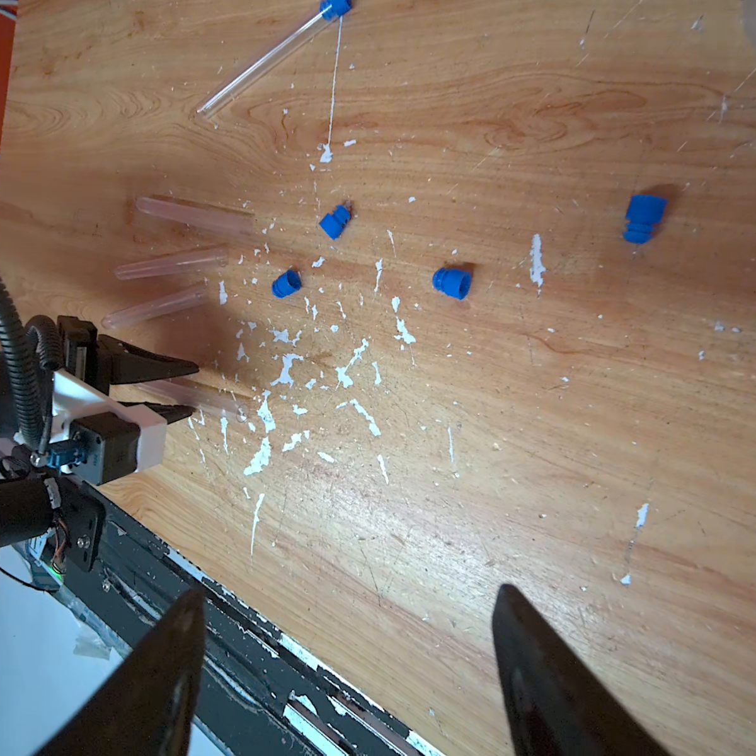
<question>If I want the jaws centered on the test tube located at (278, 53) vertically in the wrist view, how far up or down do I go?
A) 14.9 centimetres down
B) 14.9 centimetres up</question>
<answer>B</answer>
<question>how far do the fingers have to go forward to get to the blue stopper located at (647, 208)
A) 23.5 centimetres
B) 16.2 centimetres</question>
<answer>B</answer>
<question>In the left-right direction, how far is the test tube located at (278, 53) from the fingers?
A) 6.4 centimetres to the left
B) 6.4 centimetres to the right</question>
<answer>A</answer>
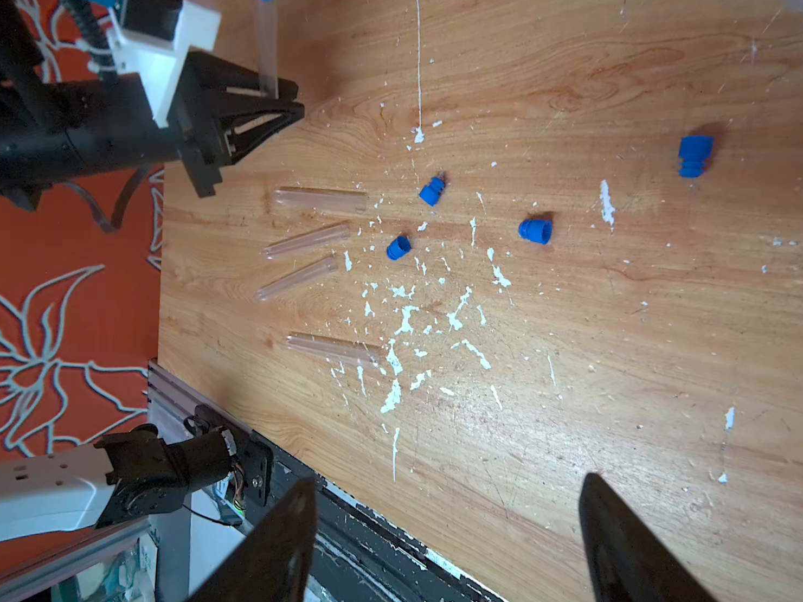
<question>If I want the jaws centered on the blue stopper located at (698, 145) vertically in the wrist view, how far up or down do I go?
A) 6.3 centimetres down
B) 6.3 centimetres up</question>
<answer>B</answer>
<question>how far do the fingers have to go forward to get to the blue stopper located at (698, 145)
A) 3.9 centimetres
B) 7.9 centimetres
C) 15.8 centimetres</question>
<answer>C</answer>
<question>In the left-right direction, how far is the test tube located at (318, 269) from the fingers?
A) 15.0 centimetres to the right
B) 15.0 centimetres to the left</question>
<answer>B</answer>
